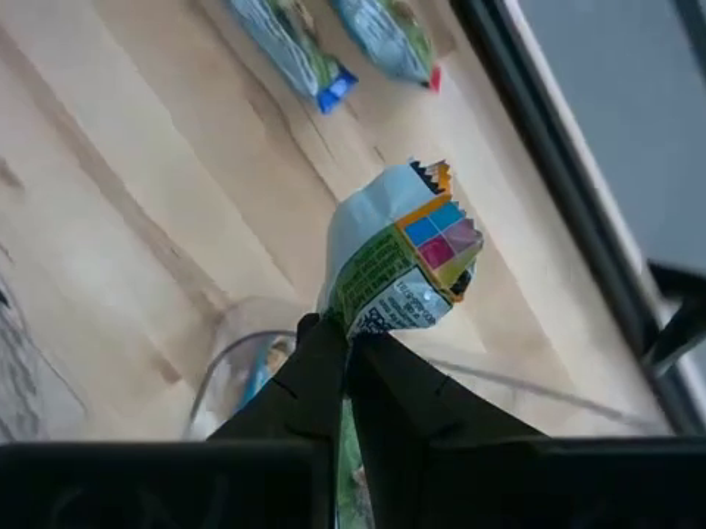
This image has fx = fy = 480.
Depth to the green-silver granola bar at (408,265), please. Report lengths in centimeters. Leave out the unit.
9.4
How far would I have to move to get from point (115,478) to point (655,147) in a straight line? Report lengths in centimeters. Leave out the unit.
136.6
How far is point (452,44) to the green-silver granola bar at (408,265)? Report lengths in centimeters. Leave out the unit.
26.3
How far is point (86,303) to point (409,444)? Report lengths in centimeters. Leave out the unit.
25.9
what is distance between point (430,353) and point (128,77)
Report lengths in centimeters. Leave out the unit.
25.9
So is point (655,147) further from the camera than 200 centimeters, would you say?
nope
What's the camera's distance to point (128,77)? Report lengths in centimeters. Leave out the unit.
25.6
